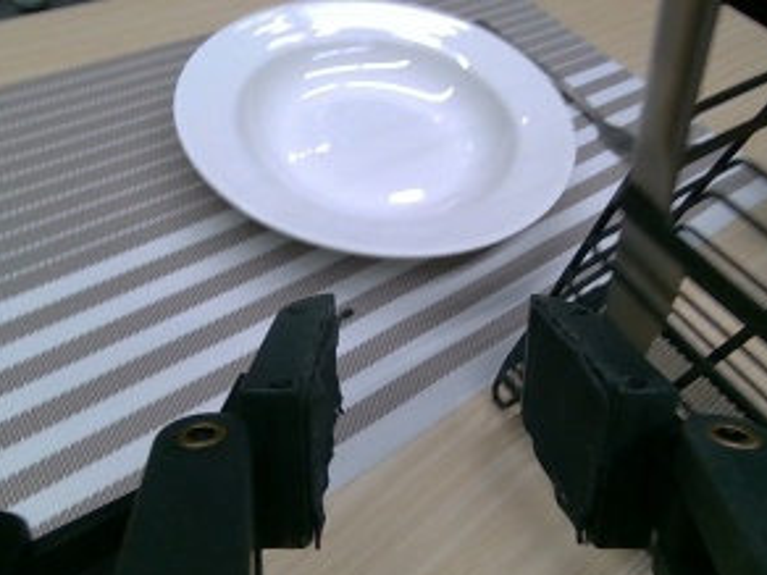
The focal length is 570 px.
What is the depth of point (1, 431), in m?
0.22
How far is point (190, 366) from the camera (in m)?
0.24
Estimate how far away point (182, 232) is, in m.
0.28
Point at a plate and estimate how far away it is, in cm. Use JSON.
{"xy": [374, 119], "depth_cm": 33.5}
